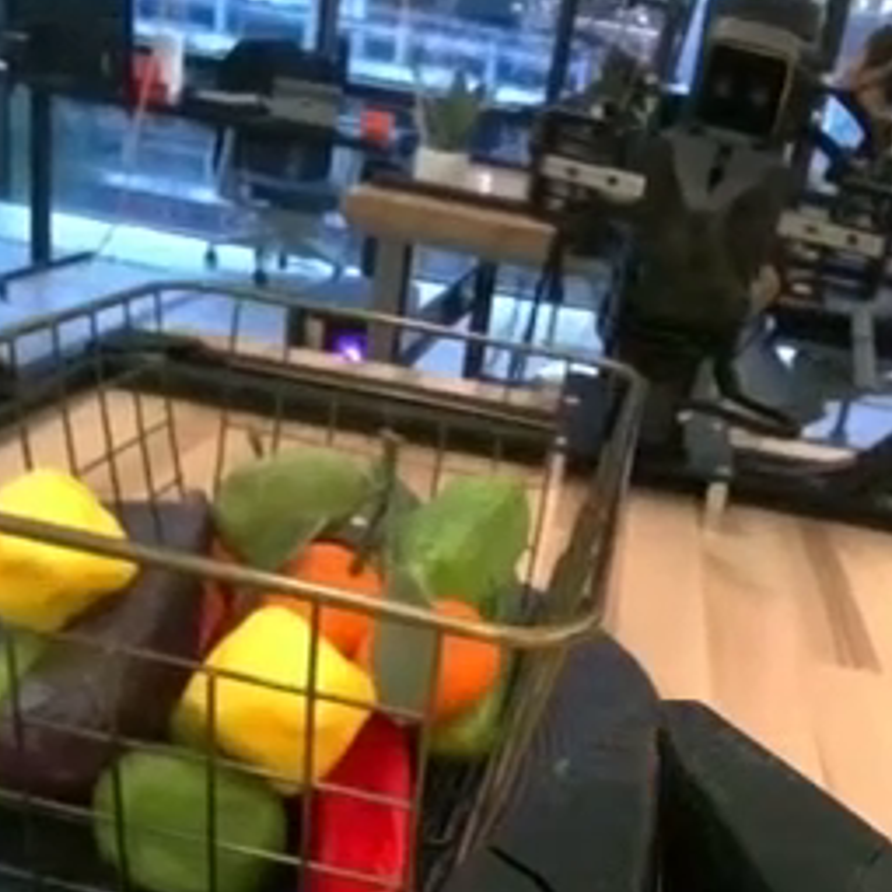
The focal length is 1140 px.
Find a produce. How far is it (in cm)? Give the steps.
Position in the image: (152, 802)
Edges: (95, 791), (276, 866)
Size in the image = √((276 − 95)² + (866 − 791)²) = 196 px
Physical size ≈ 5.4 cm
Depth = focal length × physical size / size in the image = 1140 × 5.4 / 196 = 31.4 cm
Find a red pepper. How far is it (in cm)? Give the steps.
Position in the image: (362, 830)
Edges: (309, 844), (410, 849)
Size in the image = √((410 − 309)² + (849 − 844)²) = 101 px
Physical size ≈ 2.9 cm
Depth = focal length × physical size / size in the image = 1140 × 2.9 / 101 = 32.7 cm
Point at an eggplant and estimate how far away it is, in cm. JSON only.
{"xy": [96, 697], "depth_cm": 32.7}
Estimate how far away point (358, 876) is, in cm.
30.2
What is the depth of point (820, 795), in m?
0.082
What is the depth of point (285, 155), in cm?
420.1
